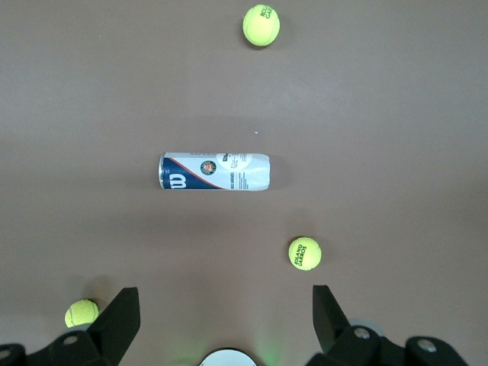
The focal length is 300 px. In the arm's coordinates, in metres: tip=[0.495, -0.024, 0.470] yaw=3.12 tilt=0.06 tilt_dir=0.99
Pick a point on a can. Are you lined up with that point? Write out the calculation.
Can: pixel (184, 171)
Spot straight below the gripper: (245, 179)
Offset right in the picture ≈ -0.114 m
Offset up in the picture ≈ 0.018 m
Picture right, in the arm's axes = (cos(yaw), sin(yaw)) = (cos(3.12), sin(3.12)) = (-1.000, 0.022)
Picture up, in the arm's axes = (-sin(yaw), cos(yaw)) = (-0.022, -1.000)
Move = offset right * picture right + offset up * picture up = -0.114 * (-1.000, 0.022) + 0.018 * (-0.022, -1.000) = (0.114, -0.021) m
New position = tip + move = (0.495, -0.024) + (0.114, -0.021) = (0.609, -0.045) m
Length of the move = sqrt(0.114^2 + (-0.021)^2) = 0.116 m
Lined up (within 0.02 m)? 0.116 >= 0.02, so no
